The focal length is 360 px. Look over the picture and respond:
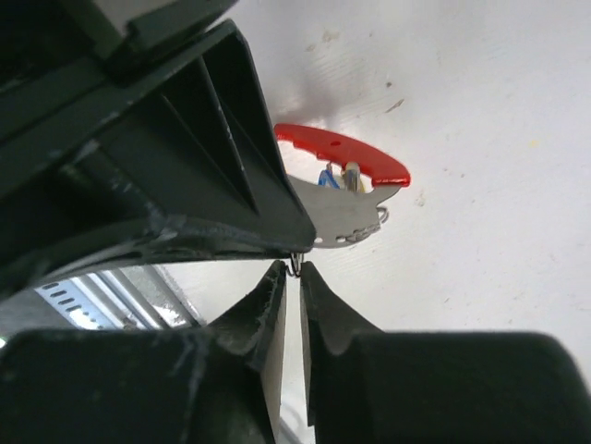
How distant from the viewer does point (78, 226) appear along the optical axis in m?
0.064

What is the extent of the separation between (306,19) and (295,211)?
15.8 centimetres

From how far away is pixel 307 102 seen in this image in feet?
0.841

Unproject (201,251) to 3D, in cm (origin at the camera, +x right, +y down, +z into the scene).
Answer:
(-2.7, 0.7, 10.2)

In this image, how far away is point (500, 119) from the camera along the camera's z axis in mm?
270

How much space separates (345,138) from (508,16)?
0.147m

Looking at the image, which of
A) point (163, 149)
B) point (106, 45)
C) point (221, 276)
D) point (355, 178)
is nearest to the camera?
point (106, 45)

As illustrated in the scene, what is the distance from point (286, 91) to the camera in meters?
0.252

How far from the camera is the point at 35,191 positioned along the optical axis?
6.0cm

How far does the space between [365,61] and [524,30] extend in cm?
10.7

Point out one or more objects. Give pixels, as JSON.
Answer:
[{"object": "keyring", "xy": [346, 153]}]

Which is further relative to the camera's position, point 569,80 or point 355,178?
point 569,80

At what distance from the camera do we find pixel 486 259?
1.129 ft

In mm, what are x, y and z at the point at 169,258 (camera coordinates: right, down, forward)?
(-36, 10, 103)

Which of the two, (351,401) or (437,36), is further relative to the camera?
(437,36)

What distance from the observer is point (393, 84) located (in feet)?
0.829

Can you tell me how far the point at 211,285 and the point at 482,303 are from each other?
28.1 cm

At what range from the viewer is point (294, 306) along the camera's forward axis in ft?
1.202
